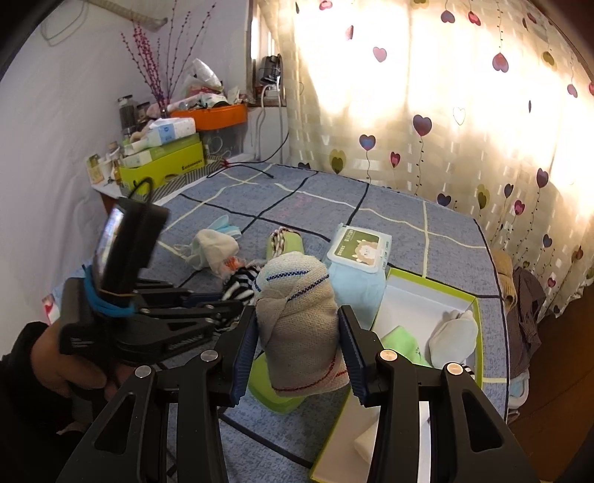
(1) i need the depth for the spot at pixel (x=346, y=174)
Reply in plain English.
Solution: Its depth is about 64.1 centimeters.
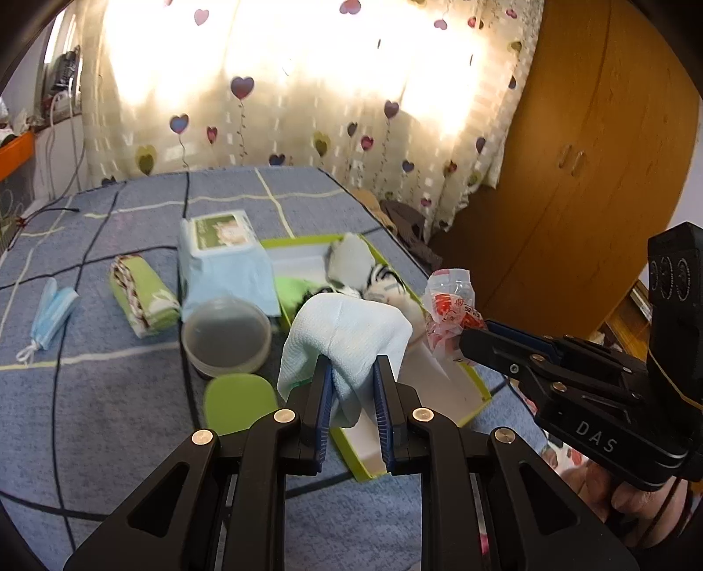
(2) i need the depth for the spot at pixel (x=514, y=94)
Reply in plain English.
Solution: Its depth is about 62.3 centimeters.
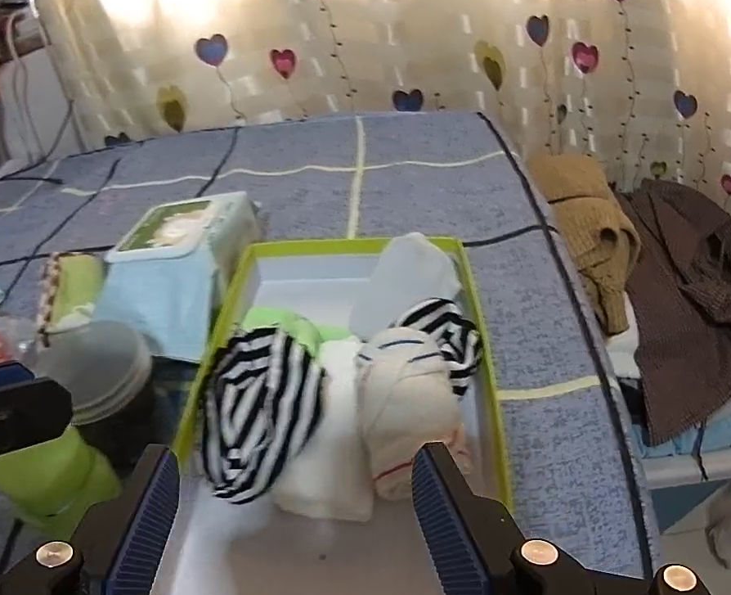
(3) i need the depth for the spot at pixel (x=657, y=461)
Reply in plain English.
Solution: Its depth is about 59.4 centimeters.
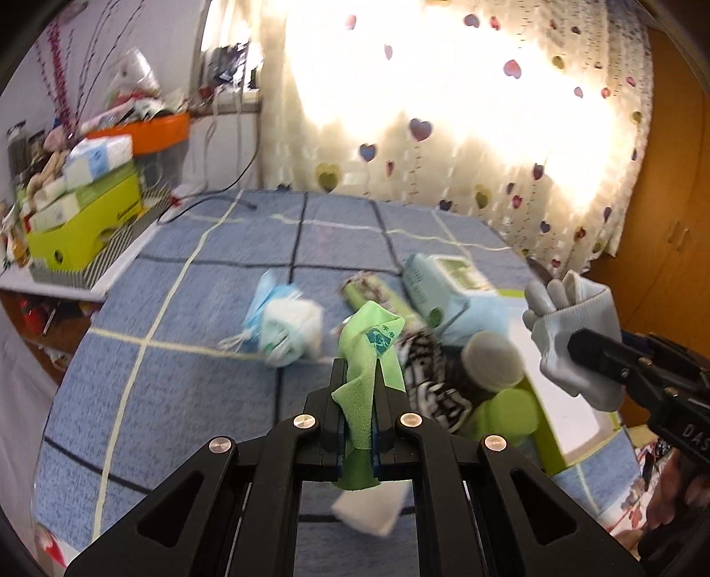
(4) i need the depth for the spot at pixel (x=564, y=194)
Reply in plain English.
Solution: Its depth is about 72.2 centimeters.
